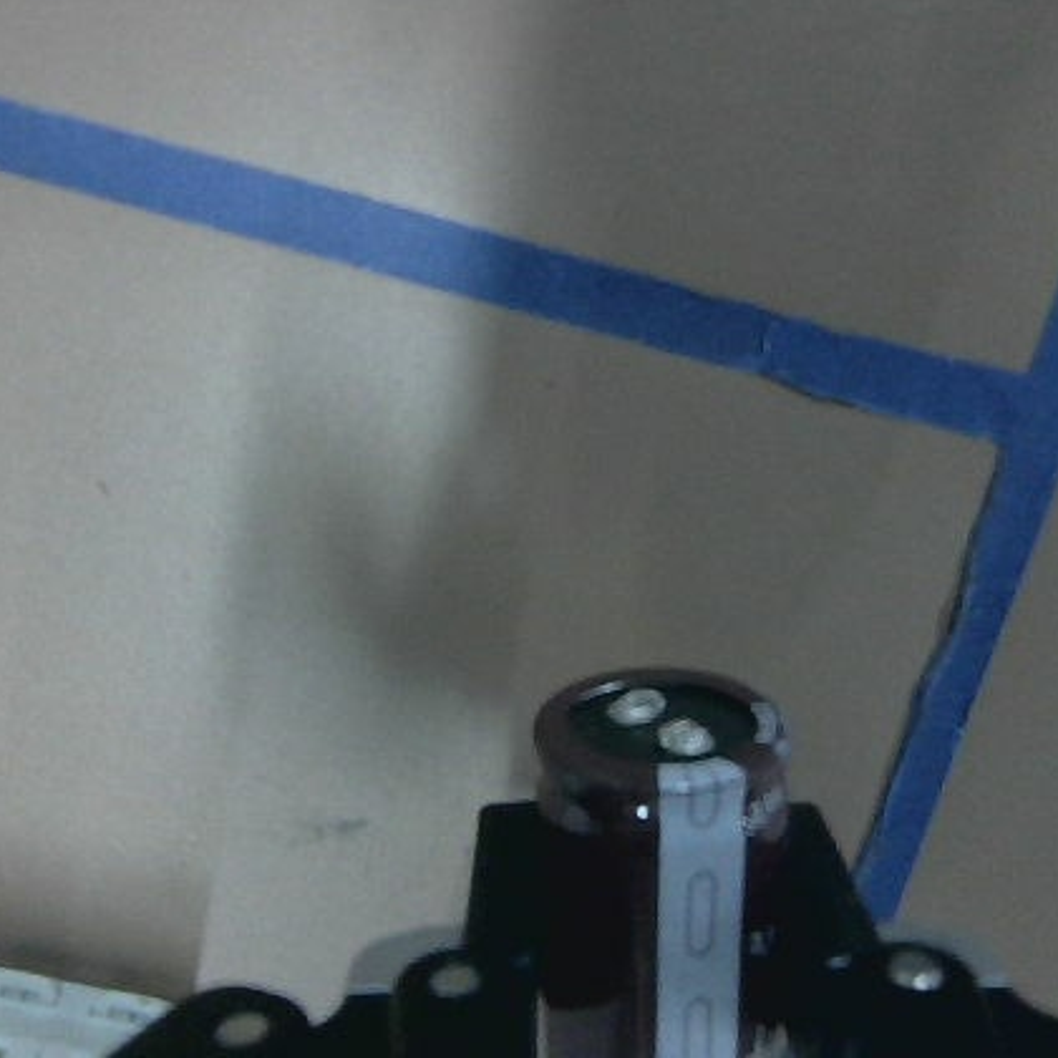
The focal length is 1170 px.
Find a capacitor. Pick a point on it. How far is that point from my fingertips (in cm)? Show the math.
Where the fingertips would meet: at (646, 876), depth ≈ 16.0 cm
Capacitor: at (663, 804), depth ≈ 12.6 cm
Ahead = object depth - fingertip depth = 12.6 - 16.0 = -3.4 cm
Right of the fingertips ≈ -0.1 cm
Down from the fingertips ≈ -2.0 cm
Total distance = sqrt(ahead^2 + right^2 + down^2) = sqrt((-3.4)^2 + (-0.1)^2 + (-2.0)^2) = 3.9 cm
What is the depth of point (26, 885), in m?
0.186
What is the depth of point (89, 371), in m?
0.169
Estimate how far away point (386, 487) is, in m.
0.172
